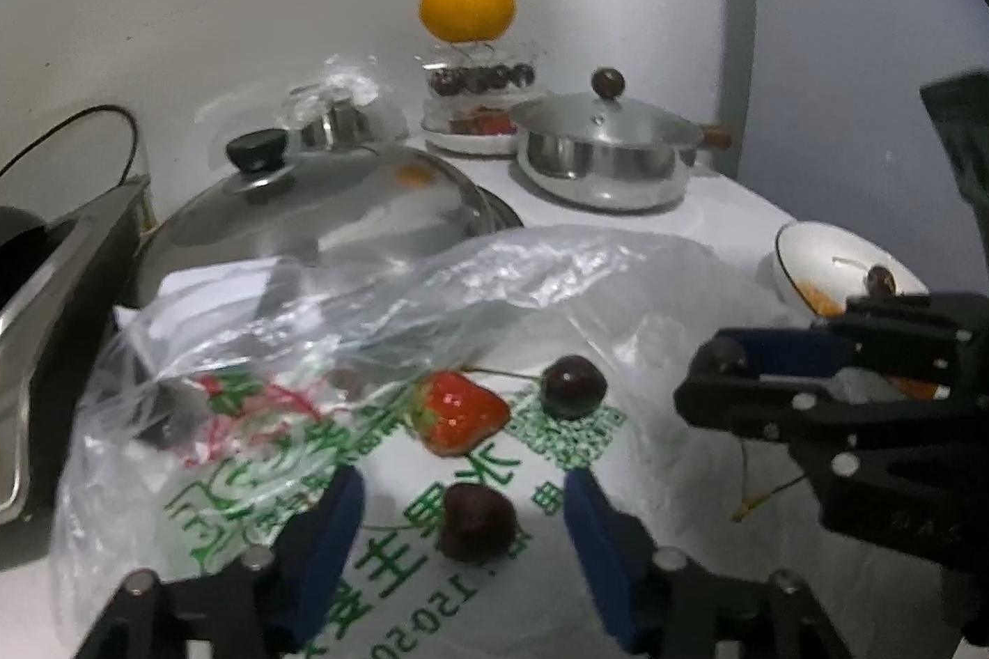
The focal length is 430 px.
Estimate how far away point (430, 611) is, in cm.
12.9
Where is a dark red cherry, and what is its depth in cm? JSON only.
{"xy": [479, 522], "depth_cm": 13.0}
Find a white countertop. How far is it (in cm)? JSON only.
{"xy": [707, 212], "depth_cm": 30.8}
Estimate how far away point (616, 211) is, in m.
0.308
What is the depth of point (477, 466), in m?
0.168
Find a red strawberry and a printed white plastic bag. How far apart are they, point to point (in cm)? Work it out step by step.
Red strawberry: pixel (460, 412), depth ≈ 15.7 cm
Printed white plastic bag: pixel (394, 616), depth ≈ 12.8 cm
Gap in the image plane ≈ 7.3 cm
Depth gap = 15.7 - 12.8 = 2.9 cm
Distance = √(gap in the image plane² + depth gap²) = √(7.3² + 2.9²) = 7.9 cm
